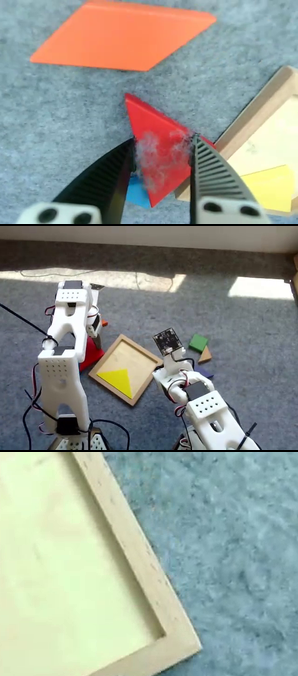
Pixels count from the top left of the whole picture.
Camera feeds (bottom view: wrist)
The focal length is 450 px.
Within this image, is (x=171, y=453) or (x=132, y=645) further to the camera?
(x=171, y=453)

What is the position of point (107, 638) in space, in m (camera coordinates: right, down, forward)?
(-0.015, 0.026, 0.158)

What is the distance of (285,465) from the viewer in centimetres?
17.9

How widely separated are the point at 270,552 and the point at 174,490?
4.3cm

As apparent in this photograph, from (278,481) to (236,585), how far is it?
4.5cm

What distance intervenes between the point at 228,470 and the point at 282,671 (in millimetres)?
79

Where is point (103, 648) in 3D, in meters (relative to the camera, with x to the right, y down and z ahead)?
(-0.016, 0.030, 0.157)

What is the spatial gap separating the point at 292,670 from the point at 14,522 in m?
0.114

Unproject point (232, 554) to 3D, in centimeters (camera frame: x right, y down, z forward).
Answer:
(3.1, -0.4, 16.9)

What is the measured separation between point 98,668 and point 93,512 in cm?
5.8

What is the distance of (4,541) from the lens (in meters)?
0.168

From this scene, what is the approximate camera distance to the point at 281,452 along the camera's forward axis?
0.181 m

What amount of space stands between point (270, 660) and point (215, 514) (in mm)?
58

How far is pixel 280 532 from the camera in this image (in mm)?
172

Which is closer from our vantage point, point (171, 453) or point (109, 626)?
point (109, 626)

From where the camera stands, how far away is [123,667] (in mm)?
154

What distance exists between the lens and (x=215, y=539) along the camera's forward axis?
0.171 meters

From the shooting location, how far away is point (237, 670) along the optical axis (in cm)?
15.7

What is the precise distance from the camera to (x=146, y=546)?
0.535 ft

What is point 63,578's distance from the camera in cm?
16.4
